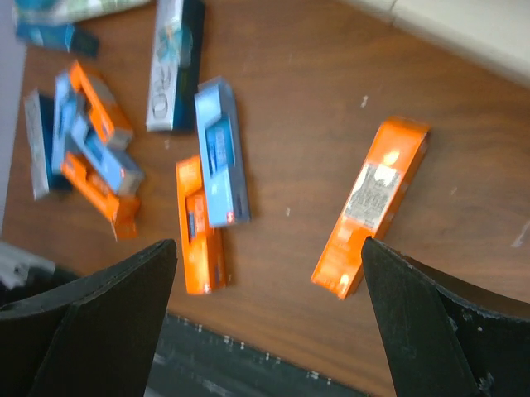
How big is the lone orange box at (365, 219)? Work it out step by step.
Real span ~ 16.8 cm
Opposite edges: (333, 292), (410, 122)
Span in pixels = sqrt((410 - 333)**2 + (292 - 122)**2) = 187 px
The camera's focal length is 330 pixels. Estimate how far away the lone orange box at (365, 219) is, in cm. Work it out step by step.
Depth = focal length * real span / span in pixels = 330 * 16.8 / 187 = 29.6 cm
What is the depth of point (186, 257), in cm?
38.8
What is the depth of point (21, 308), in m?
0.068
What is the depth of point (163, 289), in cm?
13.0
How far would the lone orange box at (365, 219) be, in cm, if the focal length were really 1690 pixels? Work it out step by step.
Depth = focal length * real span / span in pixels = 1690 * 16.8 / 187 = 151.8 cm
